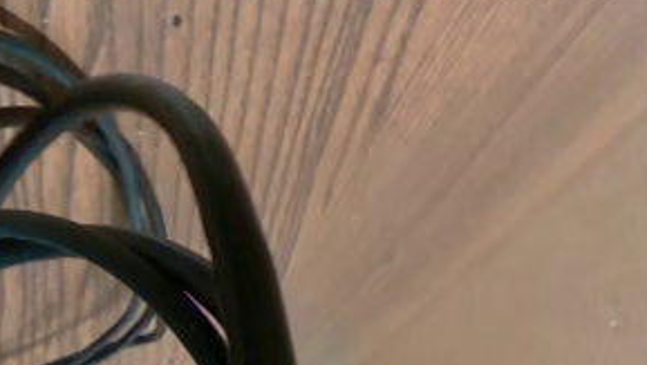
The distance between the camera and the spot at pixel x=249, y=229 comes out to 78 mm.
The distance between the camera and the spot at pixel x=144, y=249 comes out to 107 mm.
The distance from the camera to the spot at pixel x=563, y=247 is 588 mm.
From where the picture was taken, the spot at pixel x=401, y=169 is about 367 mm away.
